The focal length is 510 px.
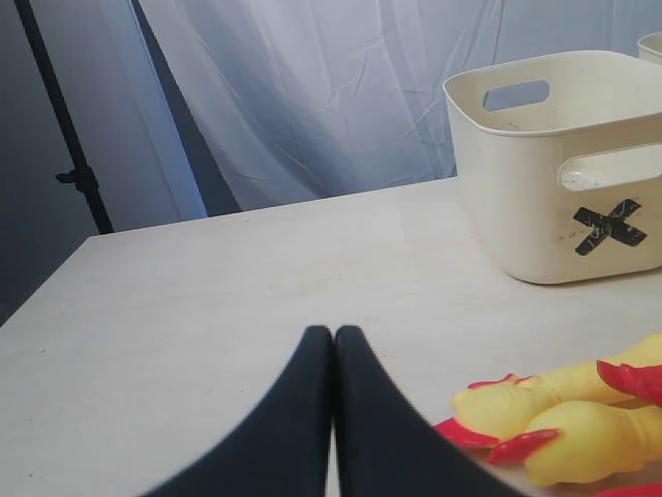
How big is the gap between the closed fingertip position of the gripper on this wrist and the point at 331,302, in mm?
373

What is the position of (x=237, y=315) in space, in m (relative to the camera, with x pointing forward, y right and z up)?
(0.503, -0.091, -0.088)

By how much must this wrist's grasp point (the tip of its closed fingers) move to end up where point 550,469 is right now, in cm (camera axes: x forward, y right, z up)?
(14.8, 11.3, -9.5)

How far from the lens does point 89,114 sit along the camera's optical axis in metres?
0.999

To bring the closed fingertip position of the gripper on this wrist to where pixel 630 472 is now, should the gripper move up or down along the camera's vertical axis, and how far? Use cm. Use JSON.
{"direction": "down", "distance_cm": 10.3}

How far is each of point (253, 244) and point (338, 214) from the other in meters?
0.117

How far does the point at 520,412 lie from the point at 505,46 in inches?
23.77

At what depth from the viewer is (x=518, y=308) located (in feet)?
1.415

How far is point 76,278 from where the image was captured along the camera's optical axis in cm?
64.9

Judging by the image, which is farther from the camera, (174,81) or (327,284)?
(174,81)

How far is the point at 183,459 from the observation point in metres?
0.359

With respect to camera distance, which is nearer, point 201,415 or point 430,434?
point 430,434

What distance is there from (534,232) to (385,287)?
14.7 centimetres

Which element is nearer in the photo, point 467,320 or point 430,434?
point 430,434

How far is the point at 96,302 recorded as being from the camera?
581 mm

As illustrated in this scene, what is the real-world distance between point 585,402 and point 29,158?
0.982 metres

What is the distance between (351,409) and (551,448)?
0.232 metres

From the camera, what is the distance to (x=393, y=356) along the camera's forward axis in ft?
1.338

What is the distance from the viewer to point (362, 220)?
634 millimetres

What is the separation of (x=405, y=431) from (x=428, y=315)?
0.380 m

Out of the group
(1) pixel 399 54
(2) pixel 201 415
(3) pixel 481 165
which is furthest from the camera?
(1) pixel 399 54

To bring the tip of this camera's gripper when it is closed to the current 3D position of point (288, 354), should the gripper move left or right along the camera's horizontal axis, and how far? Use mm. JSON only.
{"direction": "left", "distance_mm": 37}

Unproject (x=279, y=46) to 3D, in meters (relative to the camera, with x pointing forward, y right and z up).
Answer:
(0.822, -0.080, 0.288)

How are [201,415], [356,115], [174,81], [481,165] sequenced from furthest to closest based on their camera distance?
1. [174,81]
2. [356,115]
3. [481,165]
4. [201,415]

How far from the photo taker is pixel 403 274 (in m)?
0.509

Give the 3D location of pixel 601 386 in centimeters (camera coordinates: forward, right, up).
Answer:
(30.6, 16.2, -9.6)

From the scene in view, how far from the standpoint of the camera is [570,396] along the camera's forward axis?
1.010 ft
